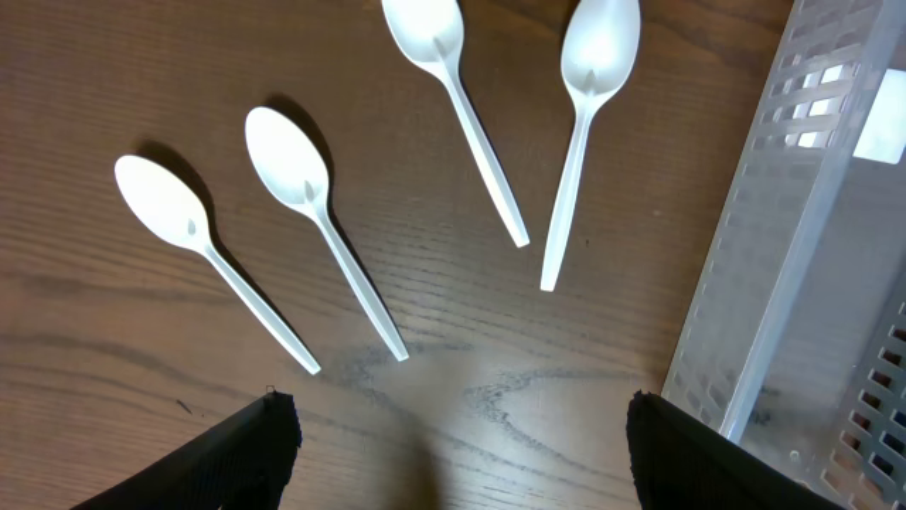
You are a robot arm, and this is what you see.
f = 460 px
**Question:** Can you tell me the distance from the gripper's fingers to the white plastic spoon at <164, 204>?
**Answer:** About 0.252 m.

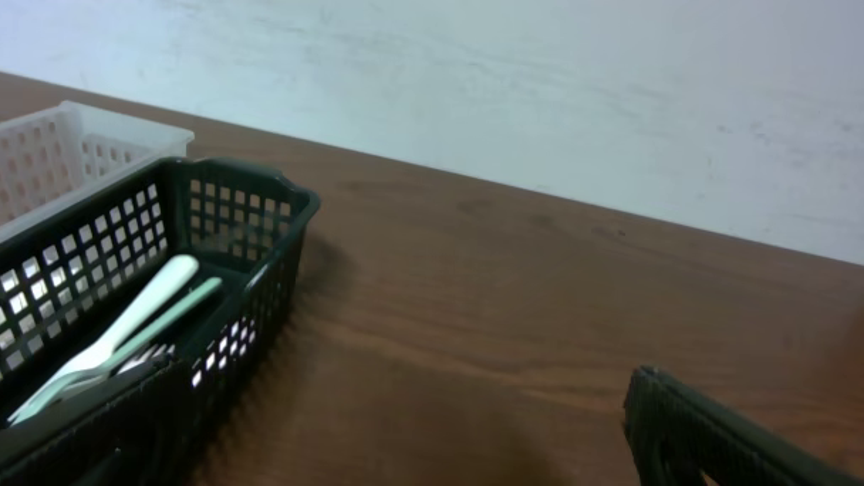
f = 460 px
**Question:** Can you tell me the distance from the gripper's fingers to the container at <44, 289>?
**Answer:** About 0.256 m.

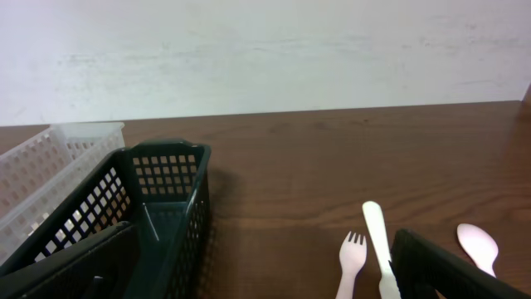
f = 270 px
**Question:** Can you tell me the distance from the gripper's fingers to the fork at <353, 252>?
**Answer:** About 0.215 m.

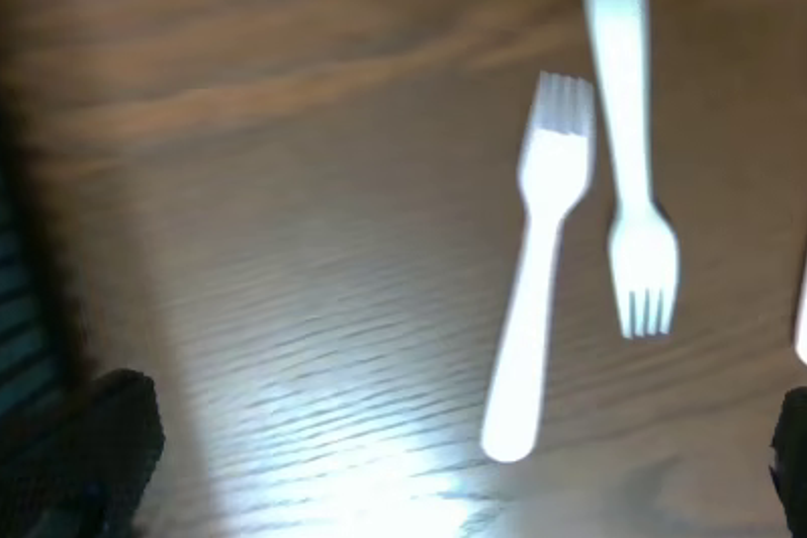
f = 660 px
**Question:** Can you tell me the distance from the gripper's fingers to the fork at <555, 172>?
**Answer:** About 0.175 m.

